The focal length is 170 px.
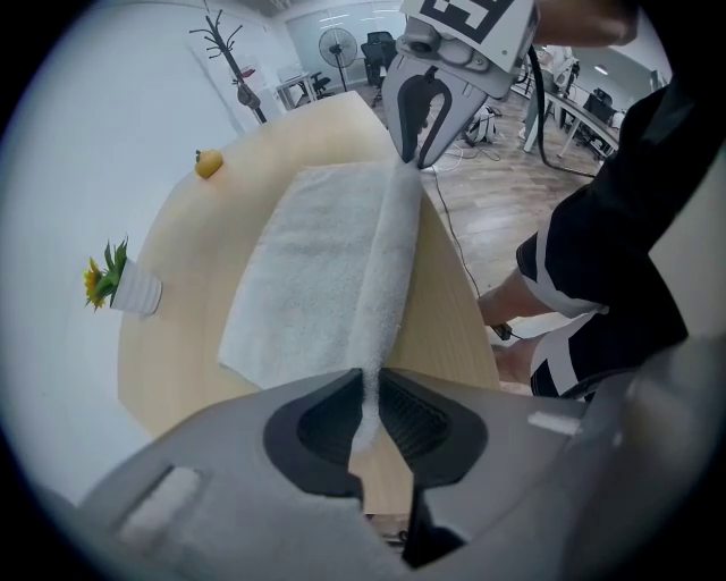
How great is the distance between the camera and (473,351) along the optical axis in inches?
4.82

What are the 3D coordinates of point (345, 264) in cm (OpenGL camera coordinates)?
(-1.9, 2.1, -16.5)

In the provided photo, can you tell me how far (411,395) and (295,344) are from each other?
11.3cm

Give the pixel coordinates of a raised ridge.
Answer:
(386,261)

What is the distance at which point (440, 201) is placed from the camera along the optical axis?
1111 millimetres

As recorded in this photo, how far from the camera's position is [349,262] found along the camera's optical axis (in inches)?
6.49

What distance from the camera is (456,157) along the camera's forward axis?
1267 millimetres

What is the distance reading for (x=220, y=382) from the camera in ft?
0.49

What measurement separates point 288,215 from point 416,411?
0.24 m

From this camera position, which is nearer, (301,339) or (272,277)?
(301,339)

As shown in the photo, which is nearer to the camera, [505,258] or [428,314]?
[428,314]

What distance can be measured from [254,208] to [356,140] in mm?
220

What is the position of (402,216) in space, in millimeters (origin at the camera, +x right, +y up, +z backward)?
(37, 70, -161)

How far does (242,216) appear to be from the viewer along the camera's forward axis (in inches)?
9.41

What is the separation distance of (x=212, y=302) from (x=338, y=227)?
0.20 metres

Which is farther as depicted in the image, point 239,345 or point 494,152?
point 494,152

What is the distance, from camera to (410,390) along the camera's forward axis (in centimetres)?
7.7

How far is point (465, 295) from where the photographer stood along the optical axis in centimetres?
13.9
